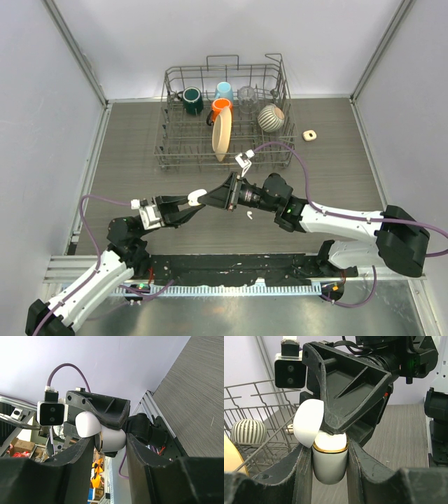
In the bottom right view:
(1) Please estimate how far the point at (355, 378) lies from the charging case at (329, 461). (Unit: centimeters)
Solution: 8.3 cm
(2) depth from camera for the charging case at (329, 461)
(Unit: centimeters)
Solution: 11.3 cm
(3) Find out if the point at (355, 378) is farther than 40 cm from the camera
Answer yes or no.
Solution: no
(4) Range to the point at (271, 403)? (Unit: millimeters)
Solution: 986 mm
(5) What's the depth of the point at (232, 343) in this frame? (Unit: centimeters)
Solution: 78.3 cm
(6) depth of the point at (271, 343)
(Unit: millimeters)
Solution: 891 mm
